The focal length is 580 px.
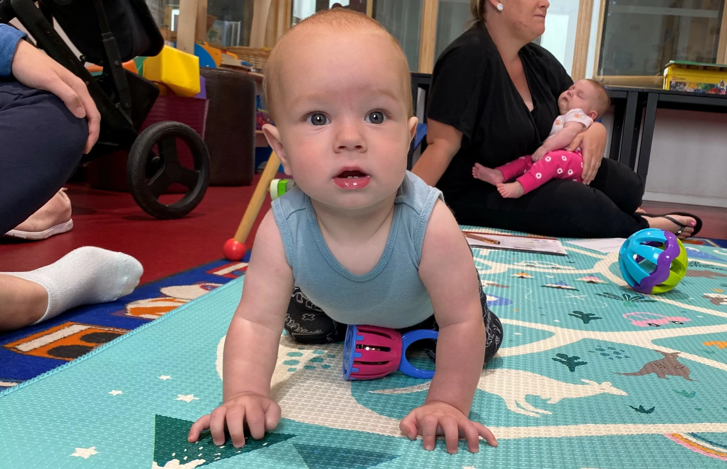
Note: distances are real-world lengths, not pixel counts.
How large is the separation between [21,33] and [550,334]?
35.6 inches

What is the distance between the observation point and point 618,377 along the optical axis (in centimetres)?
69

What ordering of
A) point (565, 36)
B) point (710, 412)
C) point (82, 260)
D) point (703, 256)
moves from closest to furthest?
point (710, 412)
point (82, 260)
point (703, 256)
point (565, 36)

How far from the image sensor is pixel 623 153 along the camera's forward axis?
8.54ft

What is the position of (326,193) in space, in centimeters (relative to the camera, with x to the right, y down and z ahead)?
(-3, -4, 52)

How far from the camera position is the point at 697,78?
8.36 feet

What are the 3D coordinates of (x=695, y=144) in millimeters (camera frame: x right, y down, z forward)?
(1855, -505, 3254)

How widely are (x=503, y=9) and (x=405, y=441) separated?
52.8 inches

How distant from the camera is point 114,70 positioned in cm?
146

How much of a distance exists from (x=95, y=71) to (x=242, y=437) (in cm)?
187

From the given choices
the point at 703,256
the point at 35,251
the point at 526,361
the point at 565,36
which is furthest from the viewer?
the point at 565,36

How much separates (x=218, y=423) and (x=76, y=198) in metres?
1.84

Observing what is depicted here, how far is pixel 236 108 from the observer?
2768 mm

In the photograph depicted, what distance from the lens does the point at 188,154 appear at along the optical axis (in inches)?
97.3

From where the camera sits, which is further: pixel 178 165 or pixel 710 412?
pixel 178 165

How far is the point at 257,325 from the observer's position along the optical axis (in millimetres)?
568

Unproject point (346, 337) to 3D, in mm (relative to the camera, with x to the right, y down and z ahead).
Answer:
(-21, 122, 693)

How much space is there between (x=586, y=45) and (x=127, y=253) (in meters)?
3.66

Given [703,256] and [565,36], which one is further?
[565,36]

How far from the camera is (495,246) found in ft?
4.73

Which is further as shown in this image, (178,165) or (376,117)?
(178,165)

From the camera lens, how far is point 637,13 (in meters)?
3.97

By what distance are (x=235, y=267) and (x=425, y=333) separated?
63 centimetres
